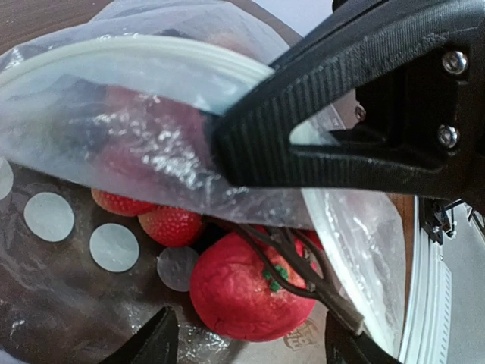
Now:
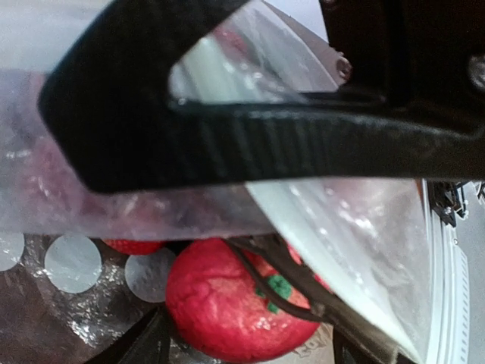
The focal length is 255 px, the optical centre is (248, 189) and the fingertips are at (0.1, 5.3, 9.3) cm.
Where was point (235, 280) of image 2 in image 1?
[248, 265]
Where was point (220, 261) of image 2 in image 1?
[239, 252]
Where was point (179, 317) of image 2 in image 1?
[203, 295]
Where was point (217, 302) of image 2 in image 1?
[234, 279]
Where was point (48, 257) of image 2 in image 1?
[93, 238]
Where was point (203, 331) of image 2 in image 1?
[221, 302]
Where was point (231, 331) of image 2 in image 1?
[242, 303]
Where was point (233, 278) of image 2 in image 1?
[247, 264]
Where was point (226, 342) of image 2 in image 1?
[237, 312]
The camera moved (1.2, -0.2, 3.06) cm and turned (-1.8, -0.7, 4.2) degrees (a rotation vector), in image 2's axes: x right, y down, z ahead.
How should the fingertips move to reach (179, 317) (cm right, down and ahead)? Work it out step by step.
Match in image 1: (203, 295)
Lens distortion: too large to triangulate
Estimated depth ≈ 8.4 cm
Right of the camera ≈ -2.5 cm
Down from the camera ≈ 4.7 cm
Offset = (right, down, depth) − fingertips = (-2.5, 4.7, 8.4) − (0.1, 5.3, 9.3) = (-2.6, -0.6, -0.9) cm
If I closed now, would that point be between the fingertips? maybe
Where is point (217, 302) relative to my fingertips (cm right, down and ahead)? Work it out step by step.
Match in image 1: (234, 279)
Lens distortion: too large to triangulate
Estimated depth ≈ 8.1 cm
Right of the camera ≈ -1.1 cm
Down from the camera ≈ 3.8 cm
Offset = (right, down, depth) − fingertips = (-1.1, 3.8, 8.1) − (0.1, 5.3, 9.3) = (-1.2, -1.5, -1.2) cm
If I closed now, would that point be between the fingertips? no
